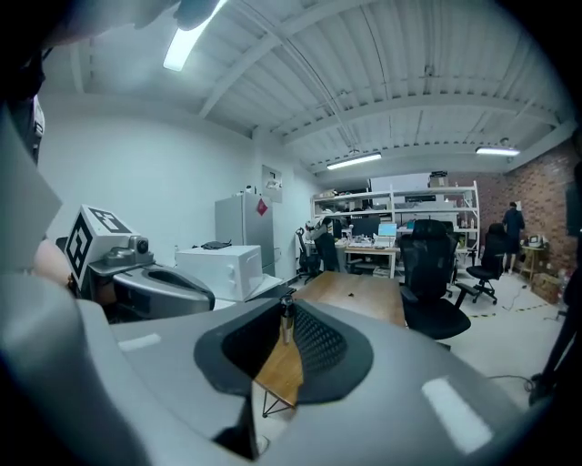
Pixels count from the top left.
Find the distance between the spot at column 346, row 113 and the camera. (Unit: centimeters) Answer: About 160.7 cm from the camera.
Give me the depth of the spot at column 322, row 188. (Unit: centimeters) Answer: About 418.6 cm from the camera.
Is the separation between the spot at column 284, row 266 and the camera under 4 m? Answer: Yes.
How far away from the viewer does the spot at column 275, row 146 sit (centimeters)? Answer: That's 228.0 cm.
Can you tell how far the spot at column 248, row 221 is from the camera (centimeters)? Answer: Approximately 136.9 cm.
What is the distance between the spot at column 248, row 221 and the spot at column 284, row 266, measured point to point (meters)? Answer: ~1.426 m
